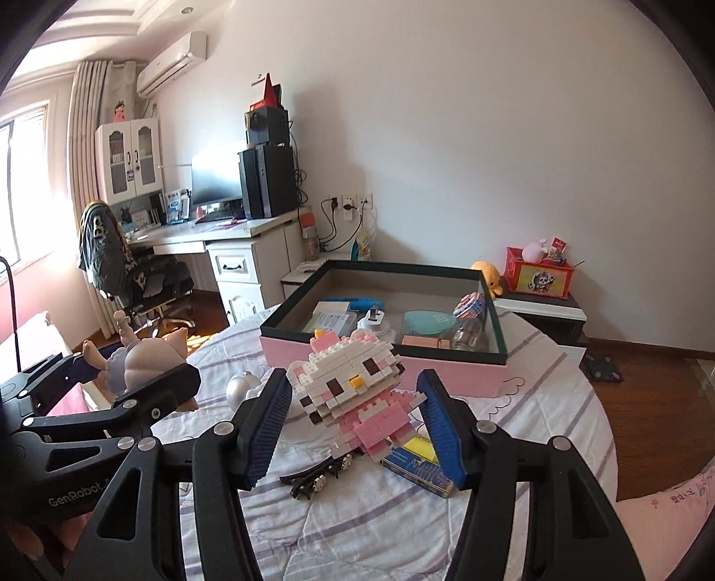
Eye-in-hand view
Measured in 3D, the distance from point (527,298) to the brick cat at (353,380) is 1271 mm.
Point (250,347) and point (260,501) are 231 mm apart.
When point (527,298) and the brick cat at (353,380) are compared by camera distance, the farther is point (527,298).
The distance between the lens and point (220,254) is 1184 mm.
From the lens, point (207,279) is about 2139 mm away.
